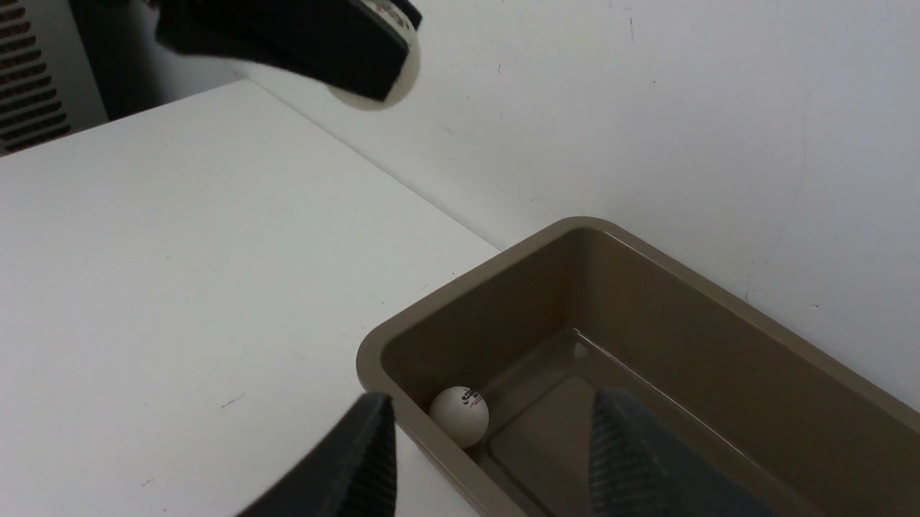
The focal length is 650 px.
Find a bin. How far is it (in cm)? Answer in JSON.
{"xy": [505, 278], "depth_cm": 45.3}
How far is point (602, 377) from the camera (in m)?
0.496
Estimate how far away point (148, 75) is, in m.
0.997
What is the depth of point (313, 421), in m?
0.448
